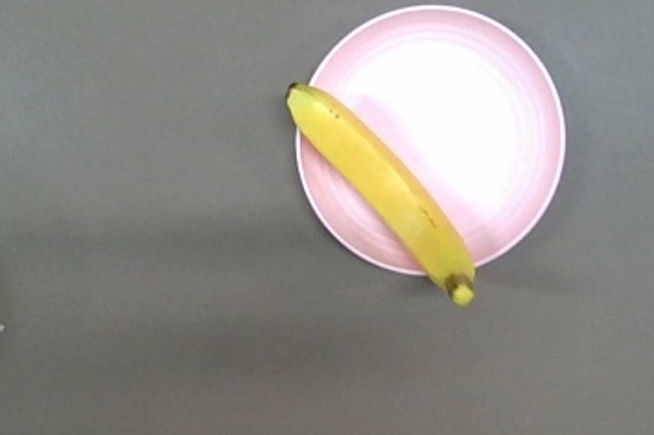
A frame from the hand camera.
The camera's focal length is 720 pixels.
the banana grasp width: 3.7 cm
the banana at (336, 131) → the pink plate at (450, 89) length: 9.6 cm
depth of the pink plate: 53.2 cm
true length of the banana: 18.7 cm
